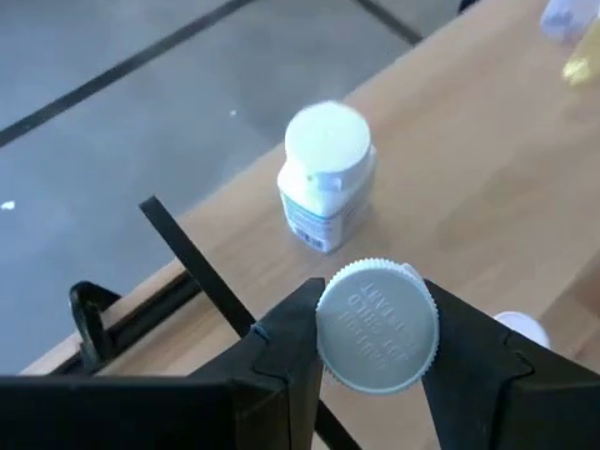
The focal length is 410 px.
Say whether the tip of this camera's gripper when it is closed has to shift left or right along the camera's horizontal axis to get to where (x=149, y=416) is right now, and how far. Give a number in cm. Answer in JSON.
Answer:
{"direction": "left", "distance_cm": 3.3}

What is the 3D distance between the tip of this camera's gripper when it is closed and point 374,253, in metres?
0.142

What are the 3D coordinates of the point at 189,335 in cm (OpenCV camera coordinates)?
(-10.2, 10.3, 38.7)

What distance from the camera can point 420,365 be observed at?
82 millimetres

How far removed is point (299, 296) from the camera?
0.091 meters

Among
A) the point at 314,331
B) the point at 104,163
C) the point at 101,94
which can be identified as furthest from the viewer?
the point at 101,94

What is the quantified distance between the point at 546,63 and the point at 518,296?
191mm

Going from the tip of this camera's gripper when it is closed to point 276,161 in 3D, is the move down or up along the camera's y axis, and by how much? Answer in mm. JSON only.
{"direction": "up", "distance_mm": 63}

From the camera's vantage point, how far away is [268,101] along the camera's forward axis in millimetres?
1536

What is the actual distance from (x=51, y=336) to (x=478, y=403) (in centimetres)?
142.0

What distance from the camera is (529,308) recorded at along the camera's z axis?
225mm

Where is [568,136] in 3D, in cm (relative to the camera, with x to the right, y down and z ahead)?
(18.9, -6.2, 26.8)

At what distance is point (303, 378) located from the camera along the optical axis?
0.069 metres

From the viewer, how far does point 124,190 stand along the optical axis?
1.428 m

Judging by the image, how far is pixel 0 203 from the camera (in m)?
1.454

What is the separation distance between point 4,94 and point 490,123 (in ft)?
6.300

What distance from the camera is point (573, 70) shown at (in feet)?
0.938

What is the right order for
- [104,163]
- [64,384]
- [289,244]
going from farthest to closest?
[104,163], [289,244], [64,384]

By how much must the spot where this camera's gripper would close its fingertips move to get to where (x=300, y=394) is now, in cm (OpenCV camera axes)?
(-2.0, 0.8, -4.0)

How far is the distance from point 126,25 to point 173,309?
69.53 inches

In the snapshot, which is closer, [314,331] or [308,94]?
[314,331]

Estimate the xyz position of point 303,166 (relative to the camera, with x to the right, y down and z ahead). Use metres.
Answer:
(0.002, -0.026, 0.184)

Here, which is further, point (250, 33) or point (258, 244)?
point (250, 33)

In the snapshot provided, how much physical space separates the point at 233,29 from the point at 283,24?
0.209m

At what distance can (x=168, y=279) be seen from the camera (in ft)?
1.306

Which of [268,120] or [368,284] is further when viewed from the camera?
[268,120]

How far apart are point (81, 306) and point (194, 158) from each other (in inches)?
45.07
